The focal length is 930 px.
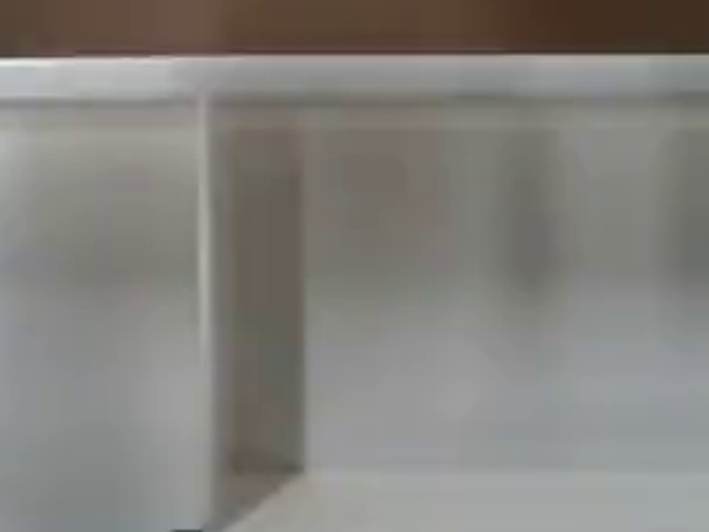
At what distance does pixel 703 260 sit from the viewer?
0.577ft

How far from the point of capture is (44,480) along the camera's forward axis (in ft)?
0.550

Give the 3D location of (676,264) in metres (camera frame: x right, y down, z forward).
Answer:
(0.059, 0.000, 0.176)

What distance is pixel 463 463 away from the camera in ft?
0.570

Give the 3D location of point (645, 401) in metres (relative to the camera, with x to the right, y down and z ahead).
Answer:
(0.053, 0.025, 0.176)

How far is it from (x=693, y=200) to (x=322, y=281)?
0.069 m

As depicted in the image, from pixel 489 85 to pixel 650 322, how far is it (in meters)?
0.059

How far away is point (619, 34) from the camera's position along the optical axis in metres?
0.364

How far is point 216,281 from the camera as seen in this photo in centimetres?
16.4

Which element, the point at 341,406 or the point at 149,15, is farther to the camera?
the point at 149,15

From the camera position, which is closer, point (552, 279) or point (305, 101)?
point (305, 101)

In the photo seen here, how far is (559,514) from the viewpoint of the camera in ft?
0.552

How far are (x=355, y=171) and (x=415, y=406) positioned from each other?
1.75 inches

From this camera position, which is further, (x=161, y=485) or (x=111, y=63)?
(x=161, y=485)

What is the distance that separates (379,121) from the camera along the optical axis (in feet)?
0.544

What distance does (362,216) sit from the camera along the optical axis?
0.559ft

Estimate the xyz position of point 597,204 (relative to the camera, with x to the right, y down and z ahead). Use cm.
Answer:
(4.4, -1.1, 17.4)

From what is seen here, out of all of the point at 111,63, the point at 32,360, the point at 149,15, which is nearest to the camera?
the point at 111,63

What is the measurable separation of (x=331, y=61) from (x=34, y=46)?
21.8cm

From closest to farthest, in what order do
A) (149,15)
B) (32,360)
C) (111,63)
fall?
(111,63) → (32,360) → (149,15)

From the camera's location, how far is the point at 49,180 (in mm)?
164

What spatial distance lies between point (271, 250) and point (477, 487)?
57 mm
